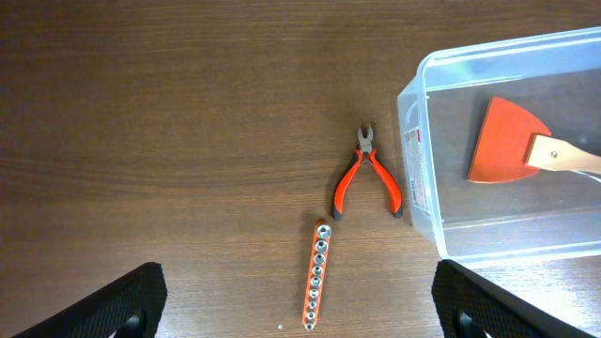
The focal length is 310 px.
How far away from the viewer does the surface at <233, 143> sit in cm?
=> Roughly 36cm
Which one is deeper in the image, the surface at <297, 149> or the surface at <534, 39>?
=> The surface at <297, 149>
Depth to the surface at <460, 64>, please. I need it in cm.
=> Roughly 27cm
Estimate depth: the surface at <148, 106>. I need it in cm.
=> Roughly 36cm
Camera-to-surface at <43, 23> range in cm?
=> Roughly 36cm
